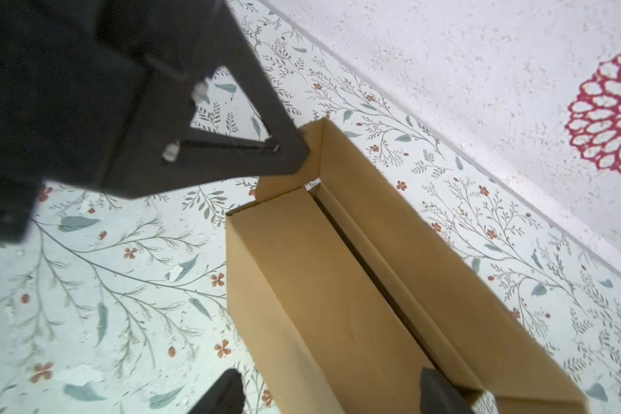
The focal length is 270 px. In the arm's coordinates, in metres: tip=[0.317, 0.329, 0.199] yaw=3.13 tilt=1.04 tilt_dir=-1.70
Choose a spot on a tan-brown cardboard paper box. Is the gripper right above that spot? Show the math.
Tan-brown cardboard paper box: pixel (339, 355)
Where the gripper would land: (292, 405)
Error right in the picture ≈ 0.008 m
Error up in the picture ≈ 0.014 m
Picture right, in the arm's axes = (cos(yaw), sin(yaw)) = (cos(3.13), sin(3.13)) = (-1.000, 0.012)
Picture up, in the arm's axes = (-sin(yaw), cos(yaw)) = (-0.012, -1.000)
Move = error right × picture right + error up × picture up = 0.008 × (-1.000, 0.012) + 0.014 × (-0.012, -1.000) = (-0.008, -0.014) m
Goal = tip + move = (0.317, 0.329) + (-0.008, -0.014) = (0.309, 0.315) m
Distance to move = √((-0.008)² + (-0.014)²) = 0.016 m
Lined up (within 0.02 m)? 0.016 < 0.02, so yes
